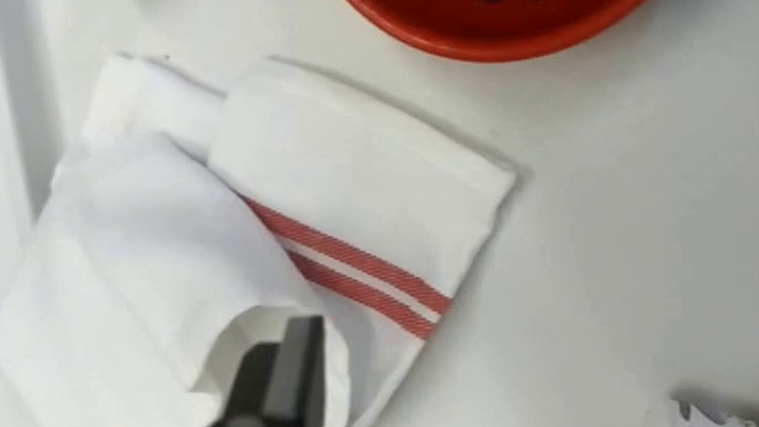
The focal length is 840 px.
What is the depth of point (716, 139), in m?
0.36
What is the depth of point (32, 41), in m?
0.46
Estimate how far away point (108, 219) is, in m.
0.41
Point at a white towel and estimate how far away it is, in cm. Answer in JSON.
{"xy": [266, 205], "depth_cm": 41.4}
